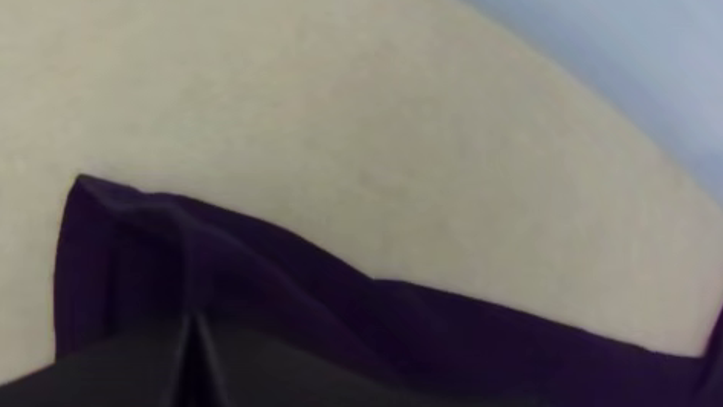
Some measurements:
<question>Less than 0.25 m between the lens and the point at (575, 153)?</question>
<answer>no</answer>
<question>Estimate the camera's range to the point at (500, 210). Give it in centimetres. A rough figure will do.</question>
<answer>28 cm</answer>
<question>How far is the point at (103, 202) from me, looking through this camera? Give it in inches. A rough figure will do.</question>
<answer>7 in</answer>
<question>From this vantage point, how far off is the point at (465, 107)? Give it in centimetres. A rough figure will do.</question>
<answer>28 cm</answer>
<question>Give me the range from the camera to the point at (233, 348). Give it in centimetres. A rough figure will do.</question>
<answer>8 cm</answer>
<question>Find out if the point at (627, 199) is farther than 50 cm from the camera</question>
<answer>no</answer>
